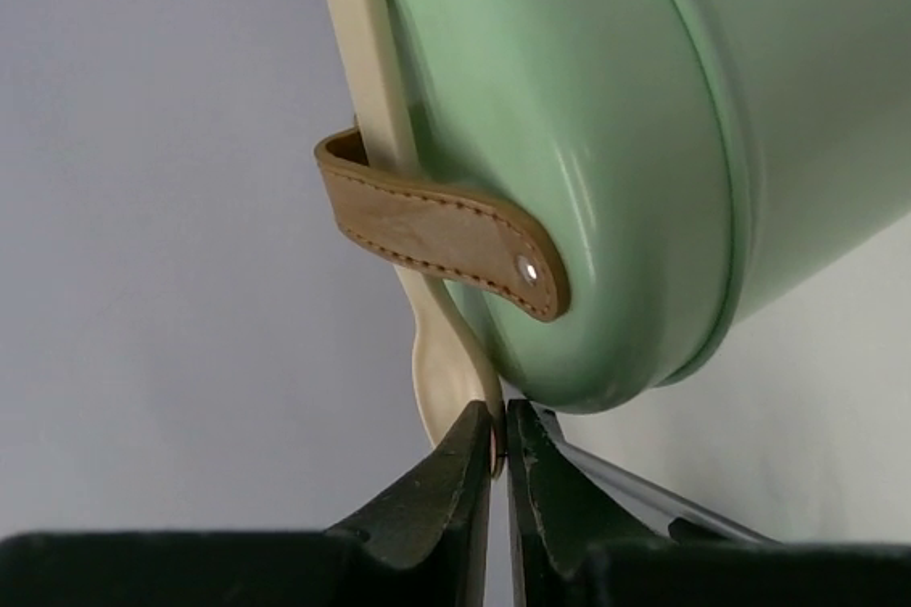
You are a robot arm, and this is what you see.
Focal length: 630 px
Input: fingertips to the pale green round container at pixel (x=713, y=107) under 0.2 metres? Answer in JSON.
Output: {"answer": true}
